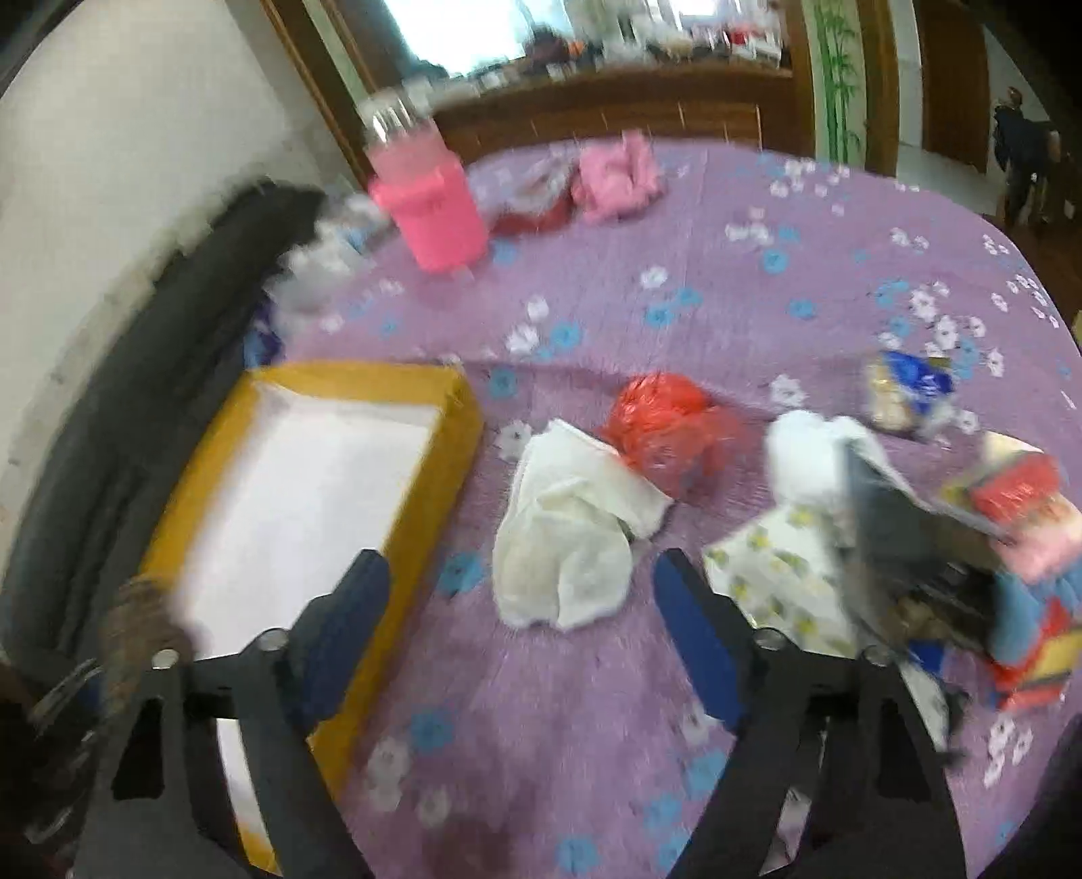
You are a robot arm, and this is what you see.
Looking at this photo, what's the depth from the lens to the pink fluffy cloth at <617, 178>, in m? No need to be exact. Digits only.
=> 0.33
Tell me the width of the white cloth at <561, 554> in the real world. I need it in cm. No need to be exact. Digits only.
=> 6
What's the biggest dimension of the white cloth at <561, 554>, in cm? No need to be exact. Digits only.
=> 9
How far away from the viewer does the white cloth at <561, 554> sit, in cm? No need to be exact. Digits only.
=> 16
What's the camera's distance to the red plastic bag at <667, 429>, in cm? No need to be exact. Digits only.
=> 17
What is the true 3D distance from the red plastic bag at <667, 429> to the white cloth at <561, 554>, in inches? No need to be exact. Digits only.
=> 3
